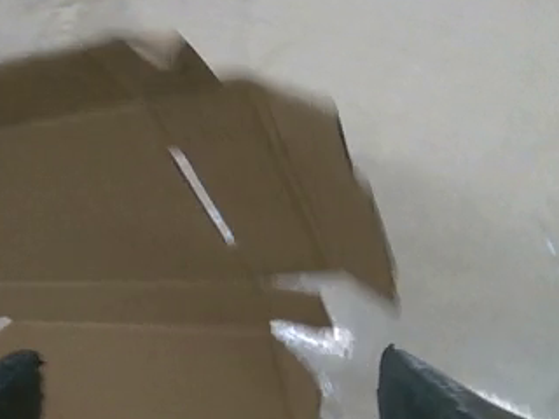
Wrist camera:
* **sideways move to the box @ 116,196:** 28 mm left.
* **approach-axis distance from the fingertips to the box @ 116,196:** 69 mm.
